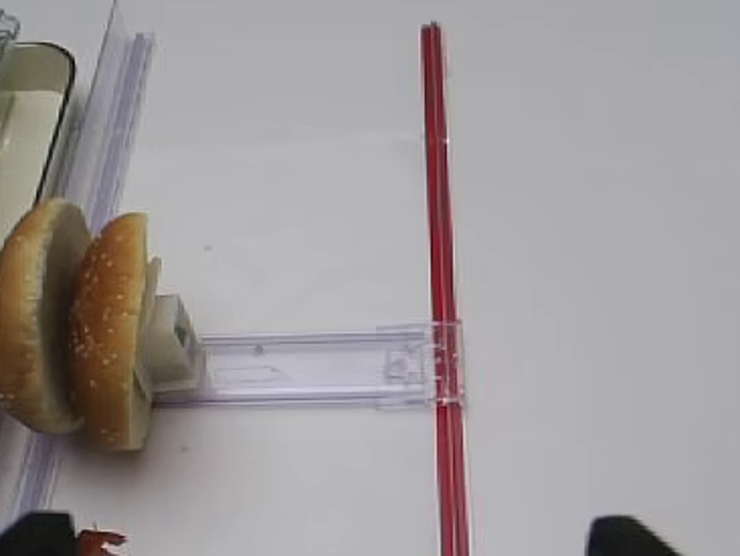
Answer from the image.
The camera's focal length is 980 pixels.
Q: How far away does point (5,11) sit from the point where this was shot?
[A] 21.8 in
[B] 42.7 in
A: [A] 21.8 in
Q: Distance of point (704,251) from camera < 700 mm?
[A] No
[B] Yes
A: [B] Yes
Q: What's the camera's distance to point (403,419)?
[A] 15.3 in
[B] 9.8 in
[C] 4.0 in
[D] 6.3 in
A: [A] 15.3 in
